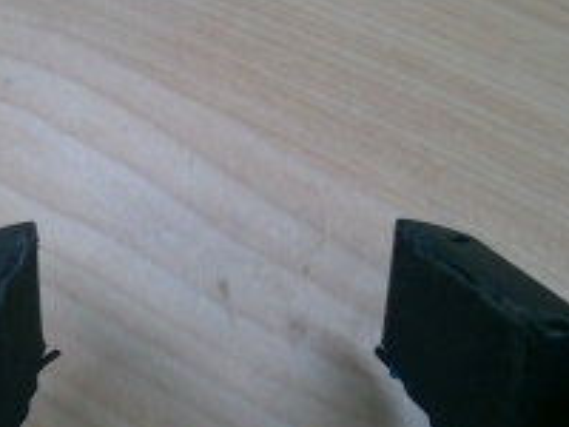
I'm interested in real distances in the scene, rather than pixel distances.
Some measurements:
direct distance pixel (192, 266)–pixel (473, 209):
0.062 metres.
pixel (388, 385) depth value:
0.118 metres.
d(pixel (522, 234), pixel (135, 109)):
0.089 metres.
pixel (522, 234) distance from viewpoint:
0.141 metres.
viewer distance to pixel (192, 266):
0.124 metres.
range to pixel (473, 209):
0.142 metres.
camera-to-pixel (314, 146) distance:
0.145 metres.
